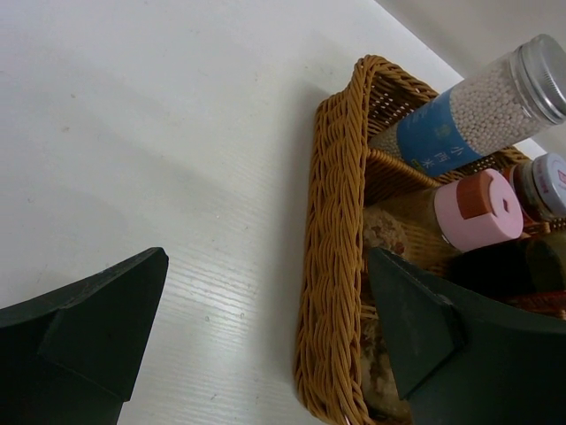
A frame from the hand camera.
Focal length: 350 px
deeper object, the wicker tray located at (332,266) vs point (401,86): point (401,86)
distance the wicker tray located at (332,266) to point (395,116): 0.196 m
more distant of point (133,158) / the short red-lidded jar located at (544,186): the short red-lidded jar located at (544,186)
